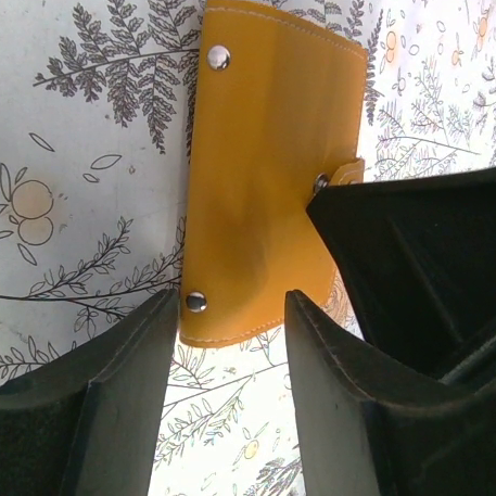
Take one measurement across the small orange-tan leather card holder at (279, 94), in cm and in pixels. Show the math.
Physical span ≈ 10.8 cm
Opposite edges: (264, 330), (288, 14)
Span in pixels = √((288 - 264)² + (330 - 14)²) = 317 px
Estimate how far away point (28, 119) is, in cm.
10.8
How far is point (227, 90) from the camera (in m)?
0.135
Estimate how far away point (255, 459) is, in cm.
21.1
